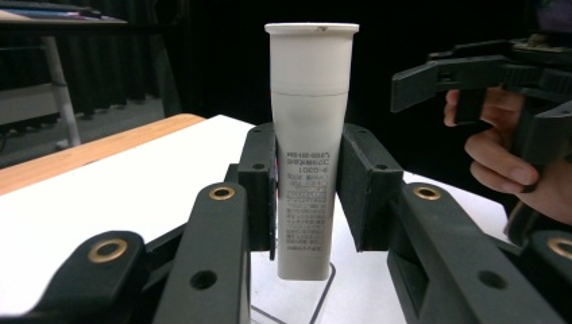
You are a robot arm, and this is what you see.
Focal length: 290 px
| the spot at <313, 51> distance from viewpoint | 75 millimetres |
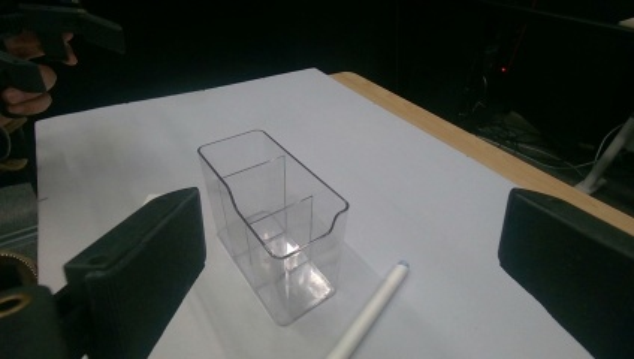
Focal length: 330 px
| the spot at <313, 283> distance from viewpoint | 246 millimetres |
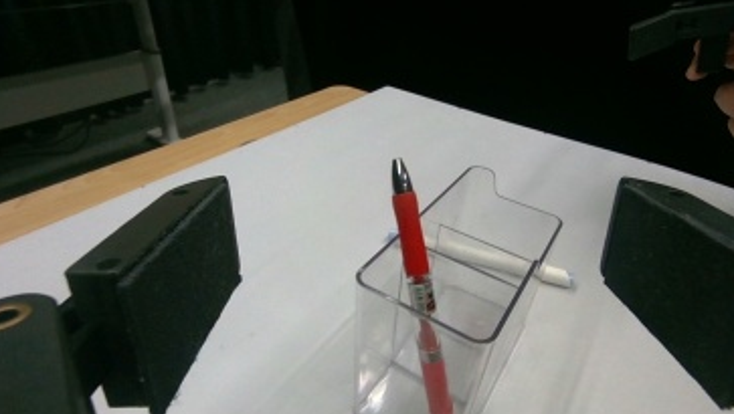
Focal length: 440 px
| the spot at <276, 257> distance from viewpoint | 348 millimetres |
